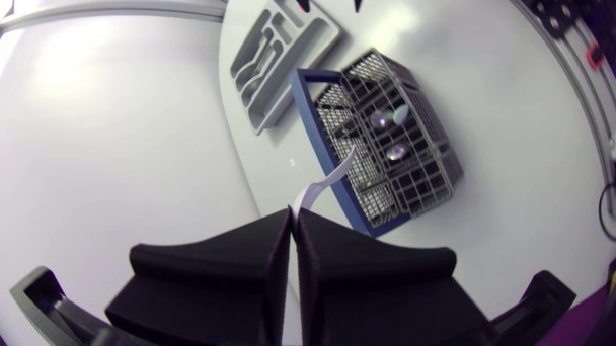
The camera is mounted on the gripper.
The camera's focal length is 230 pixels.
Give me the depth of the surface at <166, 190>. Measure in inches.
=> Roughly 24.5 inches.
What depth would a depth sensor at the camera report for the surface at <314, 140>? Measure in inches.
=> Roughly 9.1 inches.
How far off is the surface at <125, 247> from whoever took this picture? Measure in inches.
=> Roughly 18.5 inches.
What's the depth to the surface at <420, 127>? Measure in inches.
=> Roughly 9.4 inches.
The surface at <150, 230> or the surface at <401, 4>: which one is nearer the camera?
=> The surface at <401, 4>.
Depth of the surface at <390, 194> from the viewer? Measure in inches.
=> Roughly 11.1 inches.
